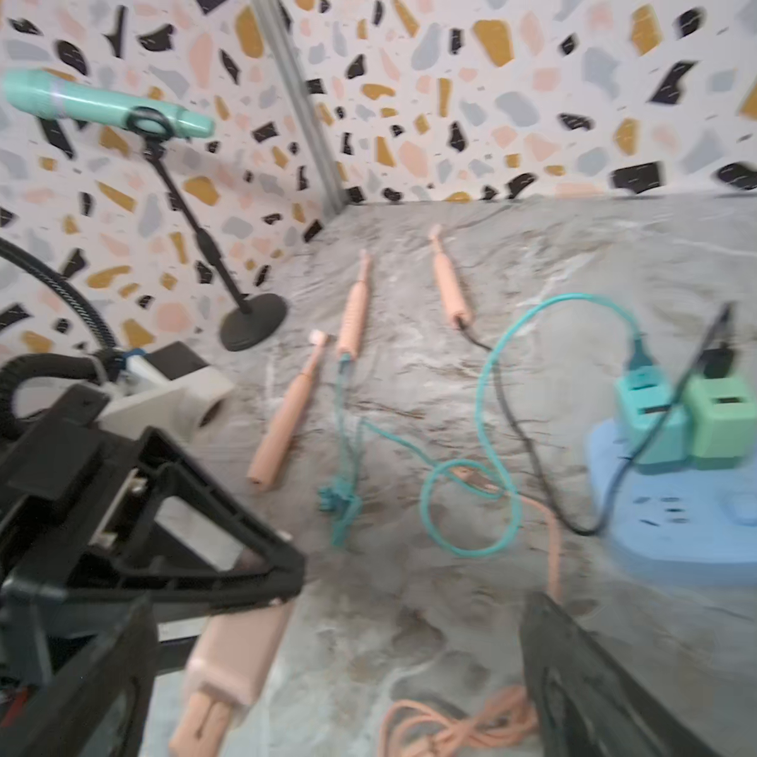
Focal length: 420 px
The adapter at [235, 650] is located 6.3cm from the end effector's fingertips.
